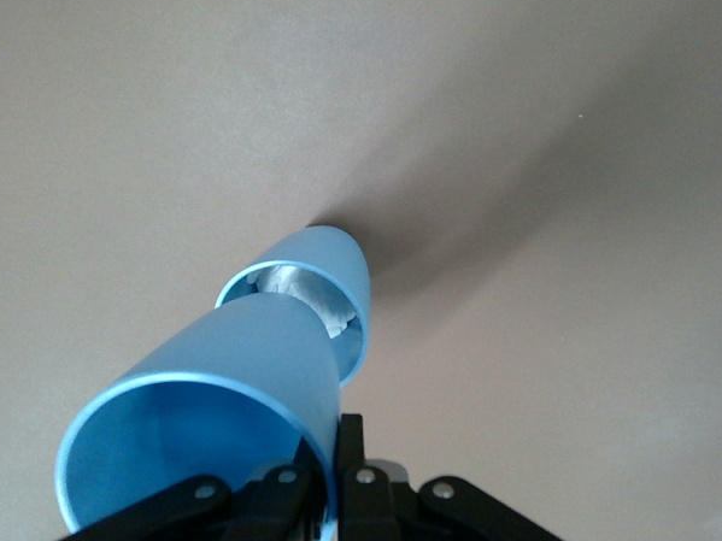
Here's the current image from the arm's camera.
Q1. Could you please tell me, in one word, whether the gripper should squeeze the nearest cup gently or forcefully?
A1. Gently

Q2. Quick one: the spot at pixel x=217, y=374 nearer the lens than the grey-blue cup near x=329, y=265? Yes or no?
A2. yes

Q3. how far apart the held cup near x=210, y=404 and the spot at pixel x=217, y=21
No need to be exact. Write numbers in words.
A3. twenty-three centimetres

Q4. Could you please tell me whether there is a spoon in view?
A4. No, there is no spoon in view.

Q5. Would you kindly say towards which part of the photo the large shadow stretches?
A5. The shadow stretches towards the upper right of the photo.

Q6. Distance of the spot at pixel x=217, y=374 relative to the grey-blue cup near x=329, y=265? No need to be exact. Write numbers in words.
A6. eleven centimetres

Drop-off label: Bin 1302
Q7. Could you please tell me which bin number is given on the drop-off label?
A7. Bin 1302

